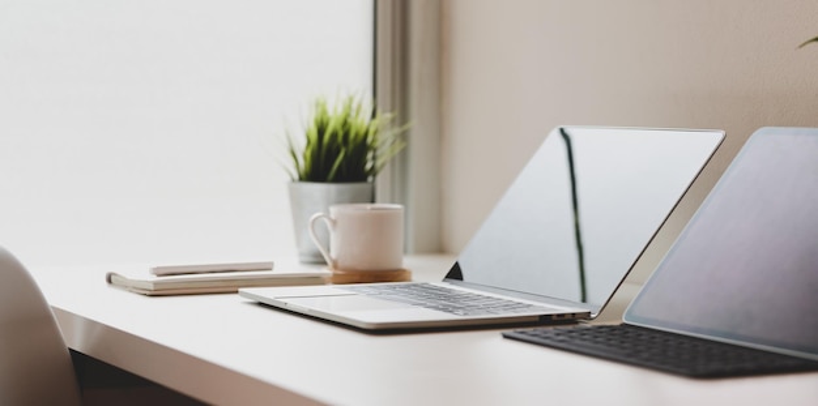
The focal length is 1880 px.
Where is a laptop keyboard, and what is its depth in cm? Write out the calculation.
Pixel: (447, 299)
Edge pixels: (345, 289), (552, 310)
Size in pixels = sqrt((552 - 345)^2 + (310 - 289)^2) = 208 px
True size ≈ 18.2 cm
Depth = focal length * true size / size in pixels = 1880 * 18.2 / 208 = 164.5 cm
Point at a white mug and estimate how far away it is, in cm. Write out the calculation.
Pixel: (362, 236)
Edge pixels: (310, 234), (403, 239)
Size in pixels = sqrt((403 - 310)^2 + (239 - 234)^2) = 93 px
True size ≈ 9.2 cm
Depth = focal length * true size / size in pixels = 1880 * 9.2 / 93 = 186.0 cm
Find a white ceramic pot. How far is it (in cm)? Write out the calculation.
Pixel: (316, 204)
Edge pixels: (295, 244), (361, 182)
Size in pixels = sqrt((361 - 295)^2 + (244 - 182)^2) = 91 px
True size ≈ 9.7 cm
Depth = focal length * true size / size in pixels = 1880 * 9.7 / 91 = 200.4 cm
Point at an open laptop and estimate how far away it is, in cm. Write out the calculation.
Pixel: (537, 236)
Edge pixels: (243, 295), (721, 139)
Size in pixels = sqrt((721 - 243)^2 + (295 - 139)^2) = 503 px
True size ≈ 45.3 cm
Depth = focal length * true size / size in pixels = 1880 * 45.3 / 503 = 169.3 cm
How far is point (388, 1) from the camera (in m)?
2.225
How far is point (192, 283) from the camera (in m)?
1.760
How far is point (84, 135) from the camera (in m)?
2.070
